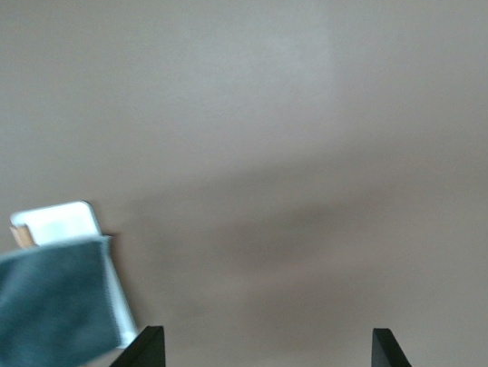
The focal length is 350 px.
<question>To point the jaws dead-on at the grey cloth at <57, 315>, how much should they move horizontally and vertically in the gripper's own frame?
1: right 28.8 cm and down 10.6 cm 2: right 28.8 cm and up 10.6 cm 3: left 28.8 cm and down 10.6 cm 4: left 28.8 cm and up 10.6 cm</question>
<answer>3</answer>
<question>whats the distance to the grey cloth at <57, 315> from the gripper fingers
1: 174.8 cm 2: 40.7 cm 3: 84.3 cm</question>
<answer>2</answer>
